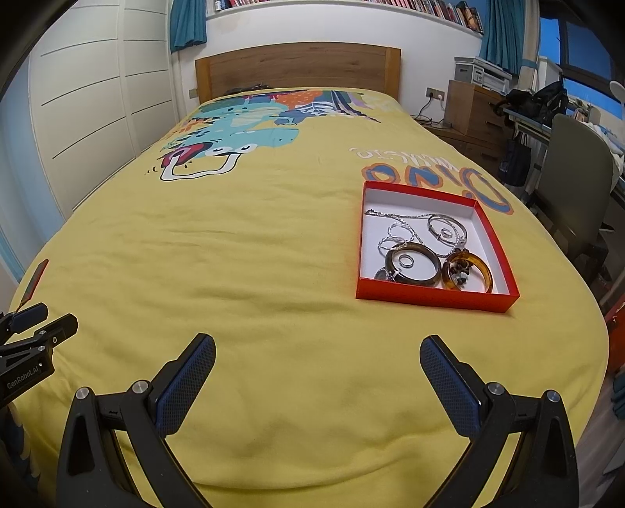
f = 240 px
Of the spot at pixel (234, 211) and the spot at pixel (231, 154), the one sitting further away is the spot at pixel (231, 154).
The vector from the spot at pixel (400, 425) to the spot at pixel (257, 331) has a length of 15.8 centimetres.
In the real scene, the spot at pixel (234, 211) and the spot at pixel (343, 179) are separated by 20.9 centimetres, point to point.
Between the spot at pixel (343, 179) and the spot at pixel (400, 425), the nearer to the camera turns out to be the spot at pixel (400, 425).
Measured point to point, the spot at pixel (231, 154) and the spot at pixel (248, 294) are 46.8 centimetres apart.
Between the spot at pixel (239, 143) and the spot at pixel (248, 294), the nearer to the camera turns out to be the spot at pixel (248, 294).
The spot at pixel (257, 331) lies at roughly 22.6 centimetres from the camera.
